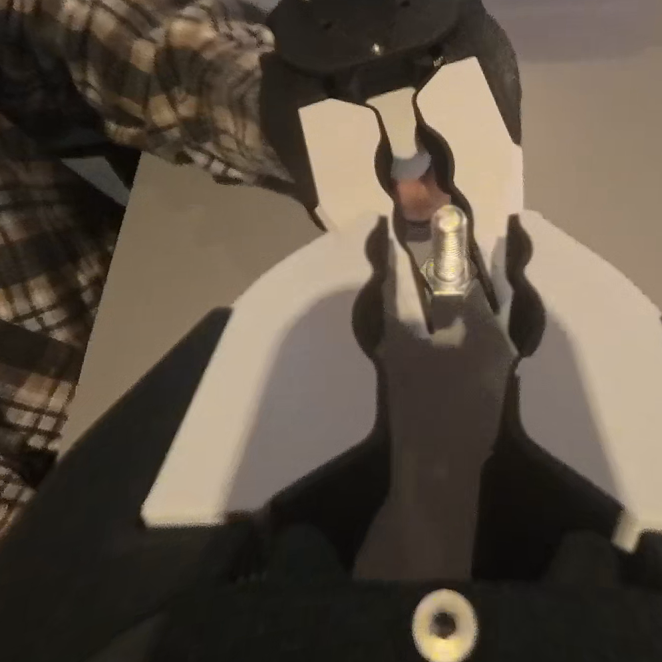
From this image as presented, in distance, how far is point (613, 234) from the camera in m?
0.283

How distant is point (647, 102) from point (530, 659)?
1.215 ft

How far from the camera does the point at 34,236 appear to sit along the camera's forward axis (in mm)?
357

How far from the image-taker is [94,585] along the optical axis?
66mm

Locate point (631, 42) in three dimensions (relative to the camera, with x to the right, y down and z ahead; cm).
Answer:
(21.8, -21.0, 32.4)

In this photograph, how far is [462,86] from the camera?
173 mm

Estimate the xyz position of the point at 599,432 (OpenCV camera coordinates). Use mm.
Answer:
(37, 13, 69)

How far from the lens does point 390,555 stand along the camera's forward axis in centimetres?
26.5

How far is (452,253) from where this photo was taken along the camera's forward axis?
5.46 inches

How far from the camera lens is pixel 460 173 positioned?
165 mm

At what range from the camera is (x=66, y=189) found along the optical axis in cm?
40.3

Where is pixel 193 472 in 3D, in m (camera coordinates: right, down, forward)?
(-0.015, 0.016, 0.075)

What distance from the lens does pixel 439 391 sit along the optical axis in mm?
283
